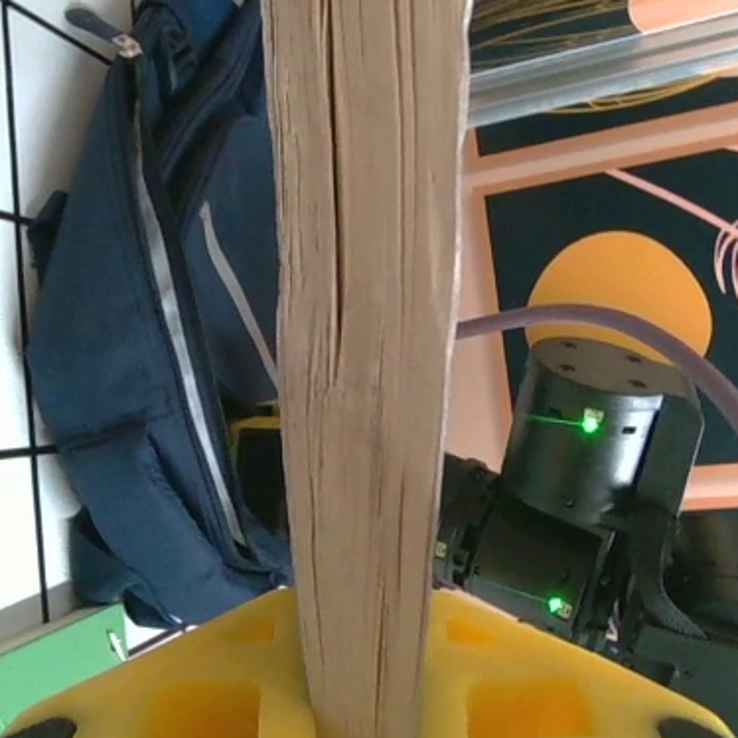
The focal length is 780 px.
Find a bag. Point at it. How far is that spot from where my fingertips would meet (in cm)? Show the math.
Where the fingertips would meet: at (353, 634), depth ≈ 9.4 cm
Bag: at (158, 251), depth ≈ 32.2 cm
Ahead = object depth − fingertip depth = 32.2 − 9.4 = 22.8 cm
Right of the fingertips ≈ -7.7 cm
Down from the fingertips ≈ -7.5 cm
Total distance = √(ahead² + right² + down²) = √(22.8² + (-7.7)² + (-7.5)²) = 25.2 cm
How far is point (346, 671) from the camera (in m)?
0.07
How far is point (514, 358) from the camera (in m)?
0.82
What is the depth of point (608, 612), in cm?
29.2
